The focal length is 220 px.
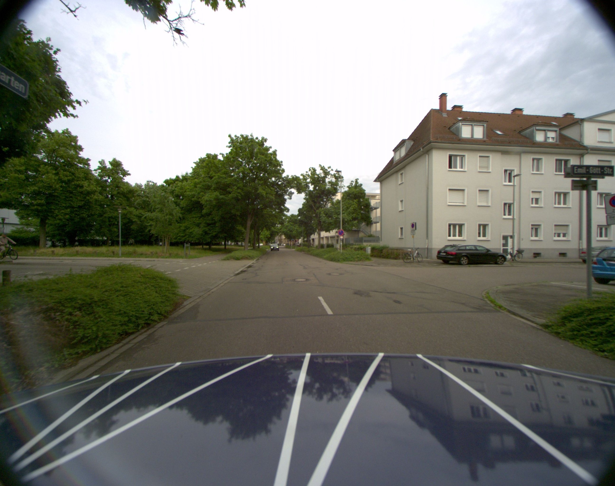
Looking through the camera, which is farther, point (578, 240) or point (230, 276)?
point (578, 240)

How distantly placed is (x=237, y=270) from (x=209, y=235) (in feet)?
60.1

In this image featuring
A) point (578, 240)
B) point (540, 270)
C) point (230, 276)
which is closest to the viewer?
point (230, 276)

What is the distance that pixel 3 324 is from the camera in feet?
9.93

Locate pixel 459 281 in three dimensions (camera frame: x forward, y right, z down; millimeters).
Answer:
(9798, 6840, 1615)

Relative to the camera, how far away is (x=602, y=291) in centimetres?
771

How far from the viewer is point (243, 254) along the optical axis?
69.3 ft

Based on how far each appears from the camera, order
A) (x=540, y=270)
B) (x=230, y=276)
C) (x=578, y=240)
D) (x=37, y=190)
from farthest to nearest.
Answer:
(x=578, y=240) > (x=37, y=190) > (x=540, y=270) > (x=230, y=276)

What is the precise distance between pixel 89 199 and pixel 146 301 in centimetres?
2577

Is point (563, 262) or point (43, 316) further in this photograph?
point (563, 262)

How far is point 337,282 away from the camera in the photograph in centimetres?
908

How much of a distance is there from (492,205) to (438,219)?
211 inches

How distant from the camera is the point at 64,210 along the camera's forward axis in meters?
20.2

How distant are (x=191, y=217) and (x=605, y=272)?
114 ft

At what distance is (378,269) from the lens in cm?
1396

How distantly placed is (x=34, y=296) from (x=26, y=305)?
19.5 inches

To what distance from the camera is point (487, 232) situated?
1972 centimetres

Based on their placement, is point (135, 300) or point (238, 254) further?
point (238, 254)

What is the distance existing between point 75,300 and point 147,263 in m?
14.6

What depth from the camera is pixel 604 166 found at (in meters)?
20.7

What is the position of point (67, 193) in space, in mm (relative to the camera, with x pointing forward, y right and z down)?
(20632, -23089, -4974)

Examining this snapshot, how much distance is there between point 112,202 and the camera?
27.0 metres

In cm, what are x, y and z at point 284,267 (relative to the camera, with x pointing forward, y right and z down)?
(1470, -167, 151)
